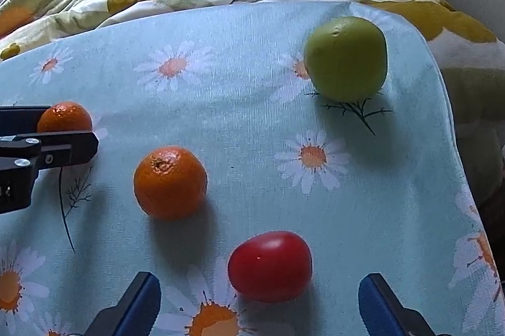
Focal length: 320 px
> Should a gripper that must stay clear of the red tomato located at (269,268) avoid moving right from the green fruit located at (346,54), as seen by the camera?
No
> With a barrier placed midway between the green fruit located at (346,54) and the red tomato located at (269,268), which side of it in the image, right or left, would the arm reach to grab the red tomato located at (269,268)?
Left
